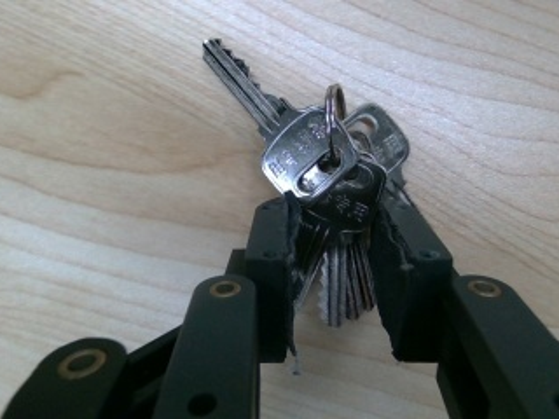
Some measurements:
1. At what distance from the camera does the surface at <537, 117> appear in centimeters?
10.1 cm, roughly.
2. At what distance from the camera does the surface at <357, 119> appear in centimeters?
9.1 cm, roughly.
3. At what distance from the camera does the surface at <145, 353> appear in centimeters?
6.5 cm, roughly.
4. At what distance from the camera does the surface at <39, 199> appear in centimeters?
11.6 cm, roughly.
